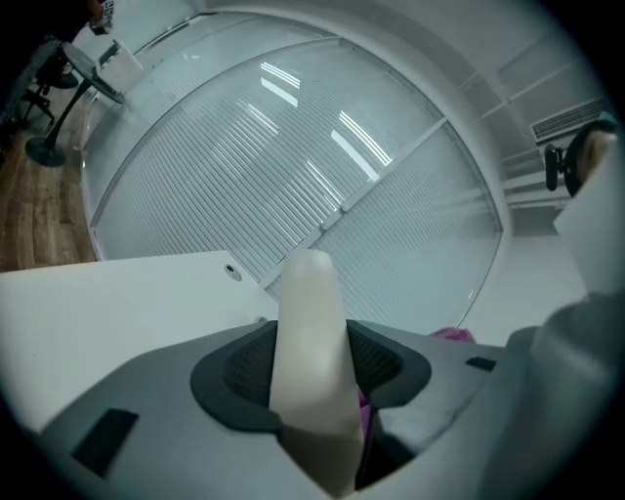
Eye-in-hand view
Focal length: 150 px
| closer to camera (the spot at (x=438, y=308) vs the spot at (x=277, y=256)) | the spot at (x=277, y=256) |
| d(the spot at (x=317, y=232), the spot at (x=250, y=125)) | 57.3 cm |
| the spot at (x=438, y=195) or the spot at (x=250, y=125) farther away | the spot at (x=438, y=195) |
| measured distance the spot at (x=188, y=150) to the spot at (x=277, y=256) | 64.9 cm |
